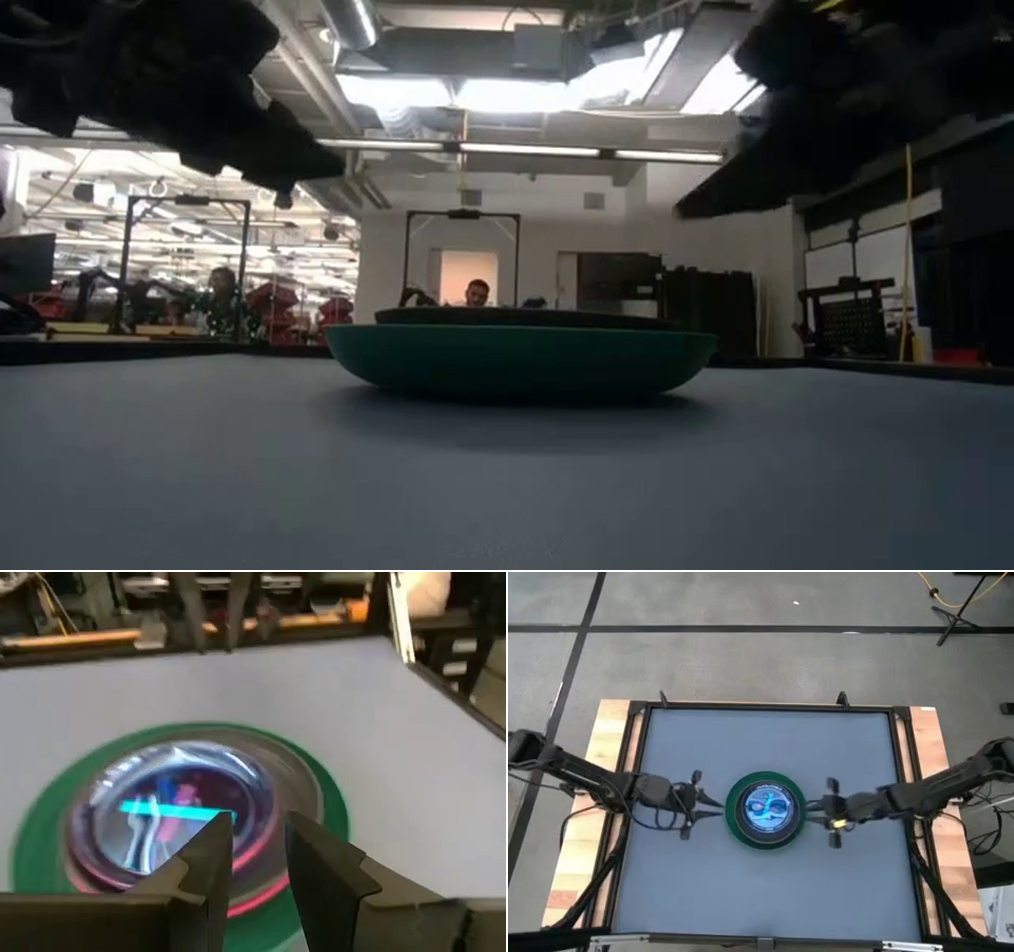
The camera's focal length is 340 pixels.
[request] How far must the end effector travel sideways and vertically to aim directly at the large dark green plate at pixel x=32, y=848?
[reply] Left by 153 mm, then down by 87 mm.
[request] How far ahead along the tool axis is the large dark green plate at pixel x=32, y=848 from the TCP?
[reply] Roughly 118 mm.
